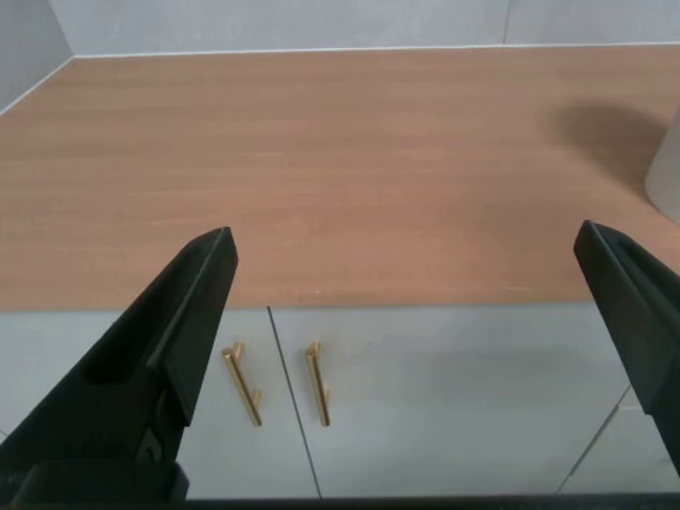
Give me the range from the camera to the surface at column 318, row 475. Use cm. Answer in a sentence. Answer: Measured from the camera, the surface at column 318, row 475 is 77.9 cm away.
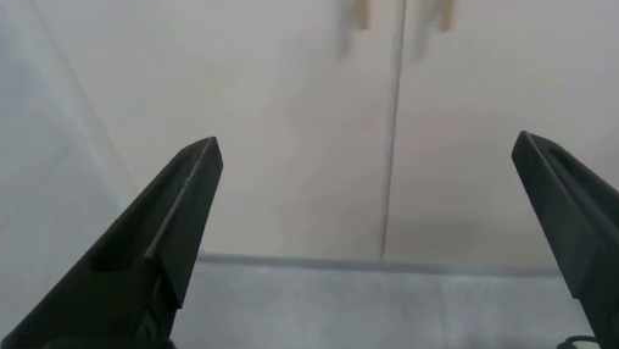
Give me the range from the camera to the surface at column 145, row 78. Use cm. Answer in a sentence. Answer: Measured from the camera, the surface at column 145, row 78 is 51.3 cm away.
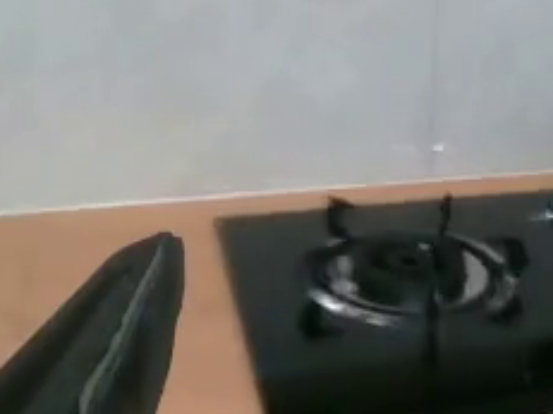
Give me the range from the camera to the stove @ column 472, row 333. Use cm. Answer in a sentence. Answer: Measured from the camera, the stove @ column 472, row 333 is 65.4 cm away.
